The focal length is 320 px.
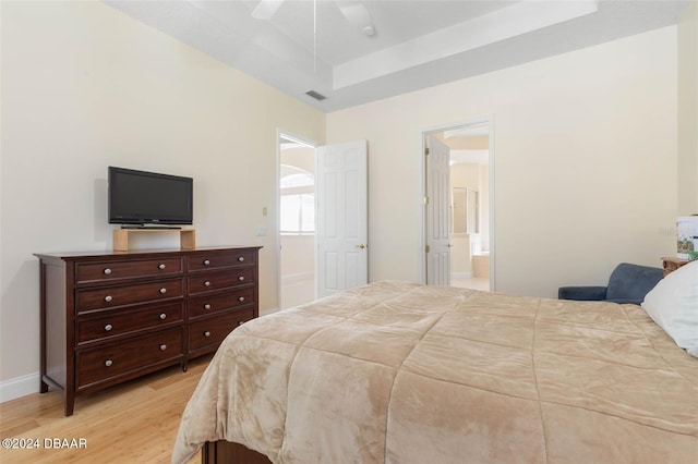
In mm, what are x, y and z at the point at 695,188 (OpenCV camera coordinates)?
(2645, -329, 2438)

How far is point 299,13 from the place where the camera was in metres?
3.04

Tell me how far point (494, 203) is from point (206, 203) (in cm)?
310

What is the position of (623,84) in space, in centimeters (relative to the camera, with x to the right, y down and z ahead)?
(256, -138, 298)

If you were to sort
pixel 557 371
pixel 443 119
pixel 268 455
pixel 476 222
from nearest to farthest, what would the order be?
pixel 557 371
pixel 268 455
pixel 443 119
pixel 476 222

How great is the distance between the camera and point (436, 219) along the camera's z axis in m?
4.25

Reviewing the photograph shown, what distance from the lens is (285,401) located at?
3.67 feet

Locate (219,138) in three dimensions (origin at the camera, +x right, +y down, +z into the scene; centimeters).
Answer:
(-138, -99, 340)

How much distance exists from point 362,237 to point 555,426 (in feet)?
11.7

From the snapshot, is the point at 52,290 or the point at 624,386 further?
the point at 52,290

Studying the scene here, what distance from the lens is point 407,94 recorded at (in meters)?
4.14

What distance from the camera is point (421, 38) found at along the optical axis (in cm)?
340

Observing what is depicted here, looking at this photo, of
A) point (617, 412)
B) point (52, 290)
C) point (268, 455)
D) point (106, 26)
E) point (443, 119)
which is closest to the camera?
point (617, 412)

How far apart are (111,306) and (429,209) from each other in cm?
335

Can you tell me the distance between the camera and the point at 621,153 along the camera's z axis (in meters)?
2.99

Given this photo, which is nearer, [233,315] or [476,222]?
[233,315]

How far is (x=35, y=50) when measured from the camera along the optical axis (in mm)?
2199

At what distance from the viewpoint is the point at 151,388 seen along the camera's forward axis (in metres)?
2.27

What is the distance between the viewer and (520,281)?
3.43 metres

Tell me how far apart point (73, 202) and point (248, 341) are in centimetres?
208

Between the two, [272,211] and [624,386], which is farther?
[272,211]

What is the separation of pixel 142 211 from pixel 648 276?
392 cm

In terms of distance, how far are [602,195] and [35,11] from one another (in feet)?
15.8
